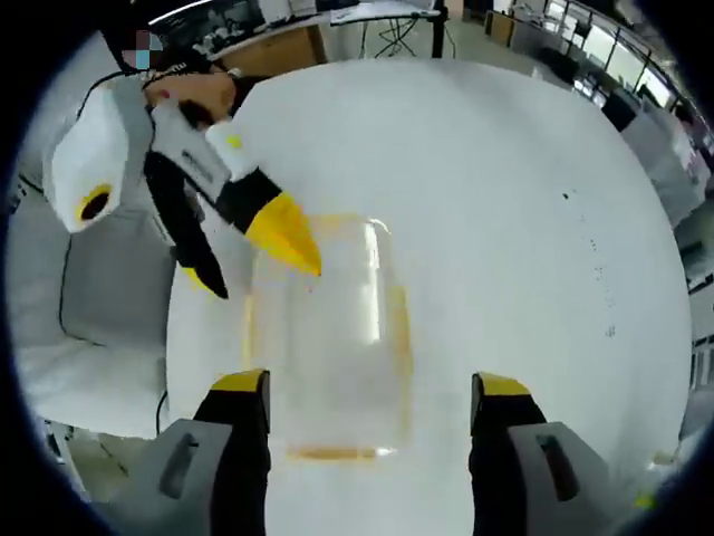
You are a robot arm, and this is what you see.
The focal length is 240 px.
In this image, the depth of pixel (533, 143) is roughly 0.290 metres.
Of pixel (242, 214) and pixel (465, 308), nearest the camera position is pixel (242, 214).
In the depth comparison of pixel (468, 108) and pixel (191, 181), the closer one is pixel (191, 181).
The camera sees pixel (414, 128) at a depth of 0.307 metres.
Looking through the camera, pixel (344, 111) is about 0.337 metres away.
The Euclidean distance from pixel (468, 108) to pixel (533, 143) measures 0.134 metres.
